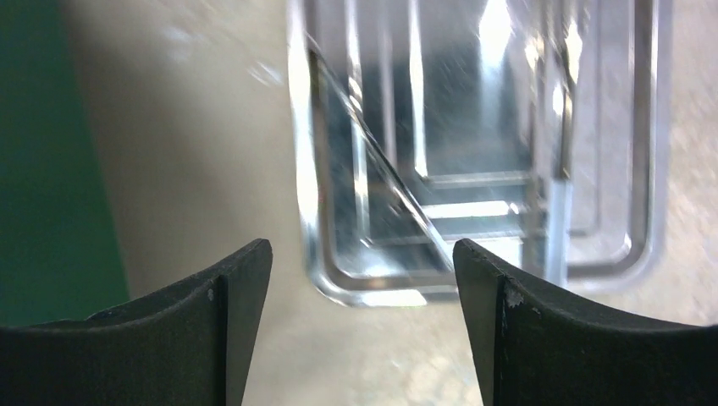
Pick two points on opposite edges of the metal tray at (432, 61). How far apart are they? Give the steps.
Real span ≈ 27.0 cm
Edge pixels: (296, 153), (666, 153)
Apparent span = 666 - 296 = 370 px
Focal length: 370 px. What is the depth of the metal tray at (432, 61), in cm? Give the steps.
Distance from the camera = focal length * real span / apparent span = 370 * 27.0 / 370 = 27.0 cm
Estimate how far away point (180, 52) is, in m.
0.26
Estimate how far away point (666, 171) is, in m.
0.26
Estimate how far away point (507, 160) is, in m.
0.27
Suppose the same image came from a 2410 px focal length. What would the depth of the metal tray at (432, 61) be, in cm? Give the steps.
Distance from the camera = focal length * real span / apparent span = 2410 * 27.0 / 370 = 175.9 cm
